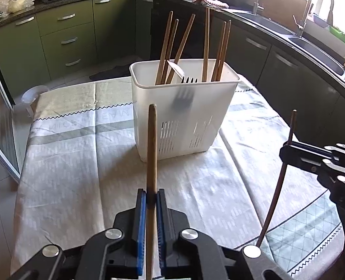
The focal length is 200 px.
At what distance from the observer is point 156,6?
1.292 m

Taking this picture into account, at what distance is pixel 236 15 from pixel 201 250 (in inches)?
47.94

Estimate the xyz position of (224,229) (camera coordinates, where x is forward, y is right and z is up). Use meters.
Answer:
(0.278, 0.083, -0.136)

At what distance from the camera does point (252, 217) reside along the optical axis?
0.295 meters

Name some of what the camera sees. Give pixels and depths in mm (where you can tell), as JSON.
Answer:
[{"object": "sink", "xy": [310, 41]}, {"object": "table", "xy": [73, 174], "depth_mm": 303}, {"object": "light wooden chopstick", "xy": [151, 141]}, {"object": "white slotted utensil holder", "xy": [184, 115], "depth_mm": 272}]

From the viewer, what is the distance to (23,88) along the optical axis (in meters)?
1.352

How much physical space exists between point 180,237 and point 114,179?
0.254 meters

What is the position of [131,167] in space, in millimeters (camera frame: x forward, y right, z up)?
(329, -67, -47)

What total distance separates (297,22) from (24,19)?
1.877 m

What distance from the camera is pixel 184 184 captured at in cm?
32.1

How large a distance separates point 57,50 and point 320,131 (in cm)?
189.3

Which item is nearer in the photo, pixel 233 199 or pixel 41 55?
pixel 233 199

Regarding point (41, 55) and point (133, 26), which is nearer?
point (41, 55)

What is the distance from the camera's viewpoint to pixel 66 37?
132.4 cm

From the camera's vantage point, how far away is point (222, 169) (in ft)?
1.150

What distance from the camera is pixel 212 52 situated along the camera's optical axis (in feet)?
3.751

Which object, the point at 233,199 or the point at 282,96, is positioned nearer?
the point at 233,199

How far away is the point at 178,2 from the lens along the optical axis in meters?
1.120
